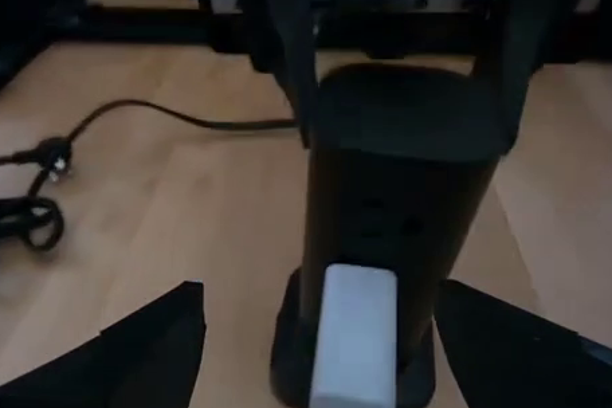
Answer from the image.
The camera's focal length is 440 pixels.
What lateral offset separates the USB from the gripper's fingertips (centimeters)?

1.0 to the right

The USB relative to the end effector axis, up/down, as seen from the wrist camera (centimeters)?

2.1 down

